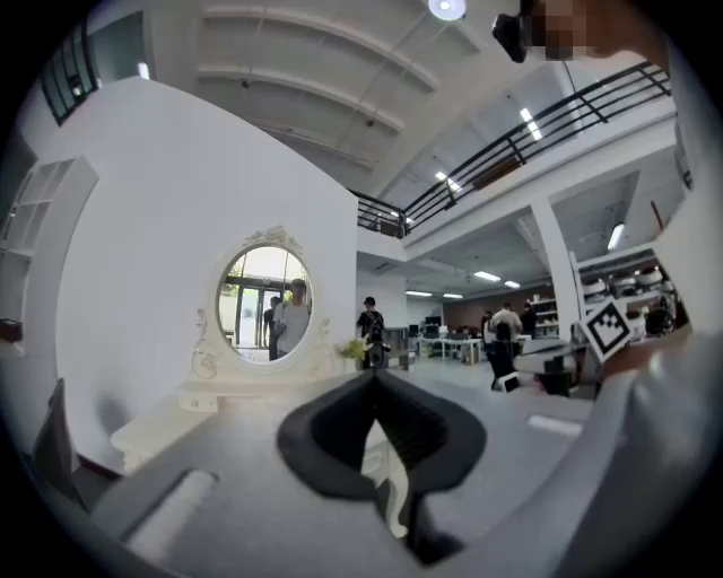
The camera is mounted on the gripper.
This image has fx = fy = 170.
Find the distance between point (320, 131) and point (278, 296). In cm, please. 589.5 cm
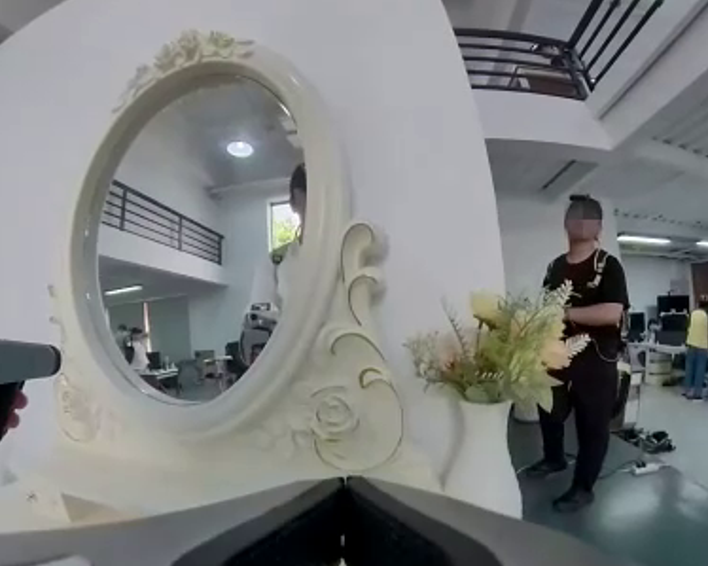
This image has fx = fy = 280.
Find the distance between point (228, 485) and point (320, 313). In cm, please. 30.7 cm
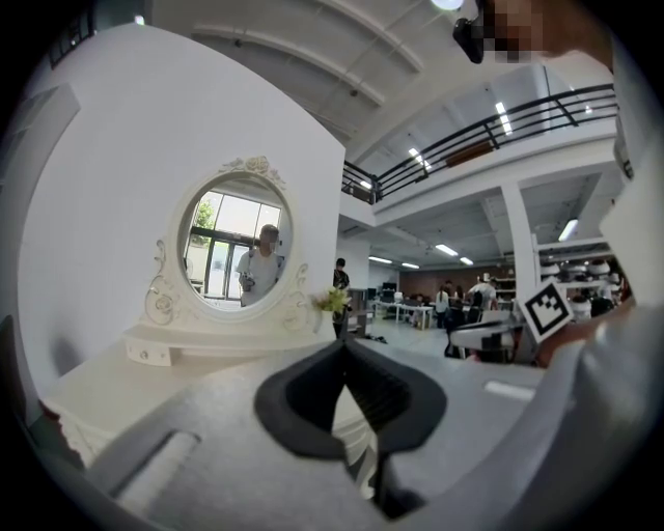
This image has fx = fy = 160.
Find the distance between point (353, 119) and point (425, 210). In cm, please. 452.5 cm
